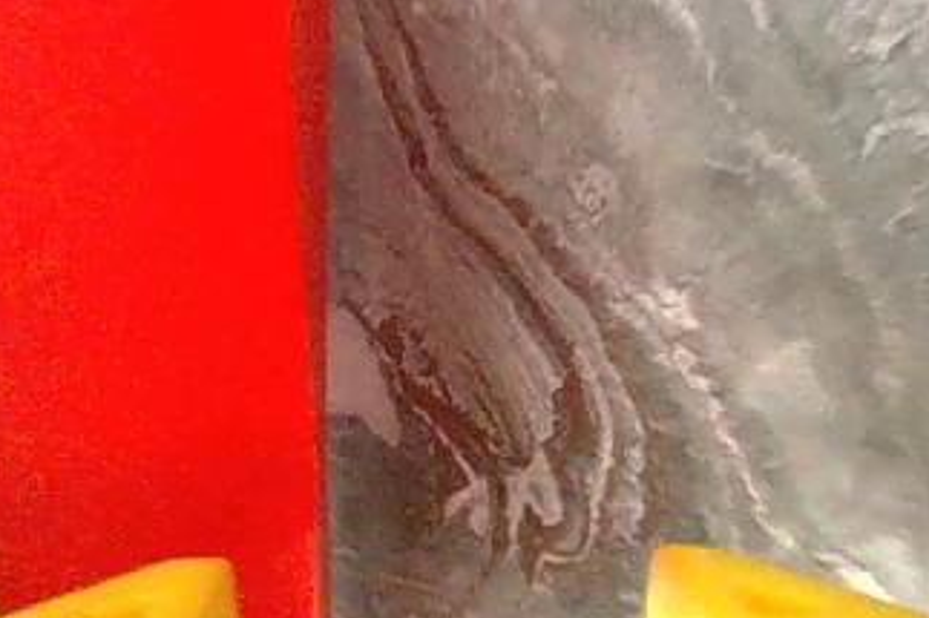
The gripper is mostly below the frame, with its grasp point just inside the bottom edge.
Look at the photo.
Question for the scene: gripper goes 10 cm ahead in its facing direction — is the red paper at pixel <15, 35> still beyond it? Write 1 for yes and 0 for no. 0
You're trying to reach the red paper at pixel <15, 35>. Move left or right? Should be left.
